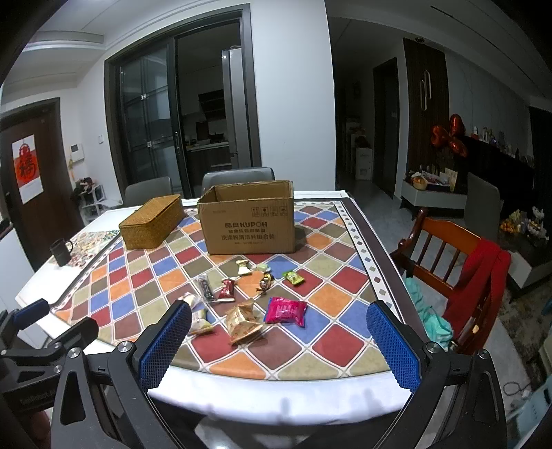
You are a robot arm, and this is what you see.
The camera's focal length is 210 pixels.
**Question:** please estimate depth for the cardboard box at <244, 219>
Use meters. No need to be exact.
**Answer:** 0.50 m

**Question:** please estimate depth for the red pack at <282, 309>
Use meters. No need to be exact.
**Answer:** 0.36 m

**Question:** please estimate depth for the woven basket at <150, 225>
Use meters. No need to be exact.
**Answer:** 0.58 m

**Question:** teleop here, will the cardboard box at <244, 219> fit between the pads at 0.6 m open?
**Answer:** Yes

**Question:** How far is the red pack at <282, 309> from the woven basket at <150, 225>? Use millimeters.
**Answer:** 494 mm

